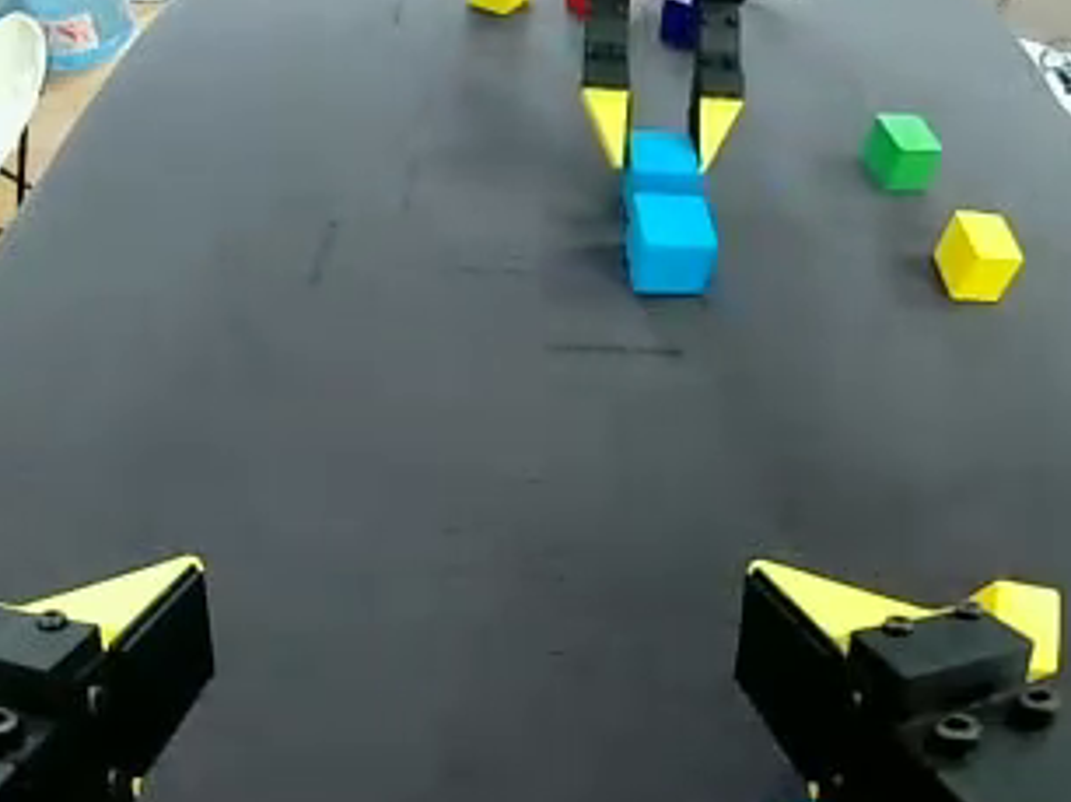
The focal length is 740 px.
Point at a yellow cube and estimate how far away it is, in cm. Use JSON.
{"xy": [978, 253], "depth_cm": 27.5}
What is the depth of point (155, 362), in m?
0.285
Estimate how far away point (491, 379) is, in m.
0.278
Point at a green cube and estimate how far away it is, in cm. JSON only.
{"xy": [901, 145], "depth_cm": 32.3}
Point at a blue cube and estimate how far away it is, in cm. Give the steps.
Position in the image: (666, 225)
Edge pixels: (672, 194), (672, 295)
Size in the image = 295 - 194 = 101 px
Real size ≈ 4.2 cm
Depth = focal length × real size / size in the image = 740 × 4.2 / 101 = 30.8 cm
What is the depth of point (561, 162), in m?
0.358
